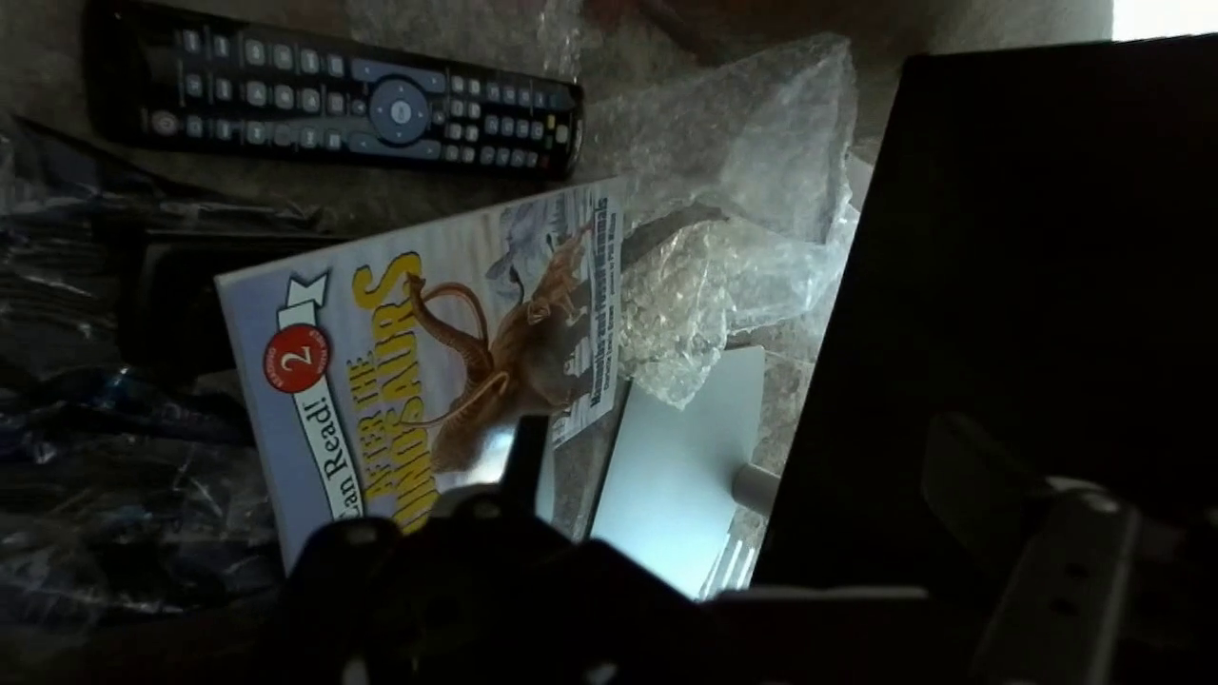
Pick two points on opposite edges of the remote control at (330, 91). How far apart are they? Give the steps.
Actual size ≈ 4.8 cm
Edges: (317, 160), (340, 39)
Size in the image = √((340 - 317)² + (160 - 39)²) = 123 px
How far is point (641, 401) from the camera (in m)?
0.476
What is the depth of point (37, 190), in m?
0.215
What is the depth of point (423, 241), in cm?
28.6
